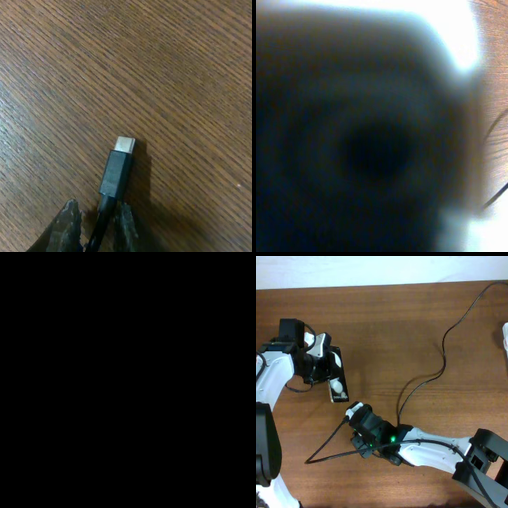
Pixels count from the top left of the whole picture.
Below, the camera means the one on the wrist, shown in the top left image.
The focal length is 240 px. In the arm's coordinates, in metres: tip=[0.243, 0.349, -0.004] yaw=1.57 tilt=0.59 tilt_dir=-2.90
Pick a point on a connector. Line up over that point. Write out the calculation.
Connector: at (117, 173)
Going straight down, the gripper lands at: (100, 212)
Gap right in the picture ≈ 0.007 m
Gap up in the picture ≈ 0.015 m
Picture right, in the arm's axes = (cos(yaw), sin(yaw)) = (cos(1.57), sin(1.57)) = (0.001, 1.000)
Picture up, in the arm's axes = (-sin(yaw), cos(yaw)) = (-1.000, 0.001)
Move = gap right * picture right + gap up * picture up = 0.007 * (0.001, 1.000) + 0.015 * (-1.000, 0.001) = (-0.015, 0.007) m
New position = tip + move = (0.243, 0.349) + (-0.015, 0.007) = (0.228, 0.356) m
Length of the move = sqrt((-0.015)^2 + 0.007^2) = 0.017 m
Lined up already (within 0.02 m)? 0.017 < 0.02, so yes
